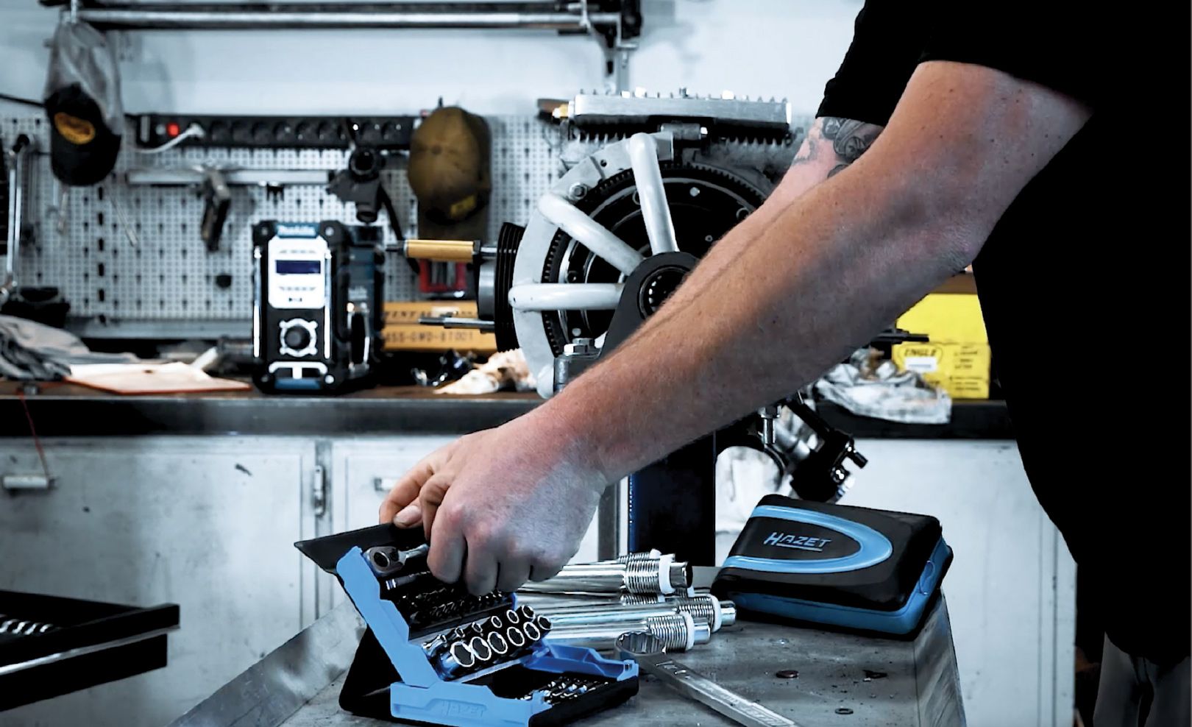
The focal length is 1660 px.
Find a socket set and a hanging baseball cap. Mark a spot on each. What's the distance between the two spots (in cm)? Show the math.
Socket set: pixel (455, 644), depth ~ 108.3 cm
Hanging baseball cap: pixel (82, 105), depth ~ 275.3 cm
Gap across the image ~ 97.5 cm
Depth gap = 275.3 - 108.3 = 167.0 cm
Total distance = sqrt(gap across the image**2 + depth gap**2) = sqrt(97.5**2 + 167.0**2) = 193.4 cm
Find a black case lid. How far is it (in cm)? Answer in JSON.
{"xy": [843, 583], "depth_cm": 122.9}
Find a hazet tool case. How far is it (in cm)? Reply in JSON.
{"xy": [836, 566], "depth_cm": 125.2}
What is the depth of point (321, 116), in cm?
293.5
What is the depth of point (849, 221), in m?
0.974
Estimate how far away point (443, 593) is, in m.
1.104
